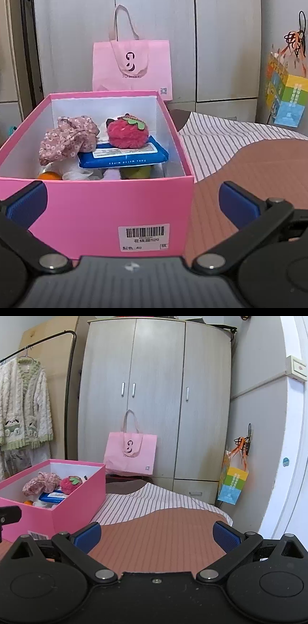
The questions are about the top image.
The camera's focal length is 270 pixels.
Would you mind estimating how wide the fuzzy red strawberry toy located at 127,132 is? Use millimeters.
58 mm
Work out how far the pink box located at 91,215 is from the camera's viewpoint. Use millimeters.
236 mm
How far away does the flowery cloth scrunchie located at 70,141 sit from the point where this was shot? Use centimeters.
32.6 cm
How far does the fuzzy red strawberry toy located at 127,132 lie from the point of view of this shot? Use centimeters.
37.3 cm
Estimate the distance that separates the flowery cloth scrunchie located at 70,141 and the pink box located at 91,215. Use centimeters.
11.6 cm
